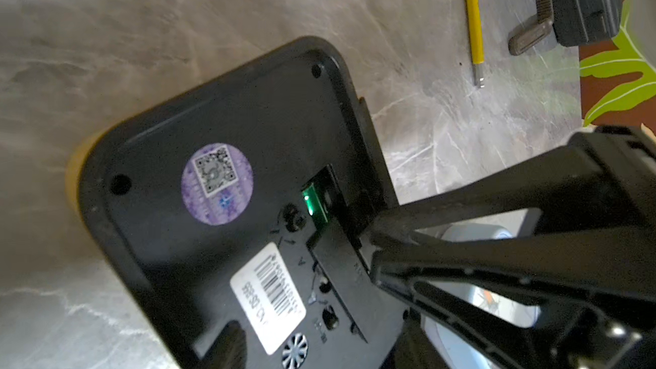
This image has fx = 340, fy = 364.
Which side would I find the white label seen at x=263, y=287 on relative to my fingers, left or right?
Left for the white label seen at x=263, y=287.
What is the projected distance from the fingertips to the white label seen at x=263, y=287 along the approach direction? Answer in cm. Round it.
About 2 cm along the axis.
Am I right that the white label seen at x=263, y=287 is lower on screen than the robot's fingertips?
No.
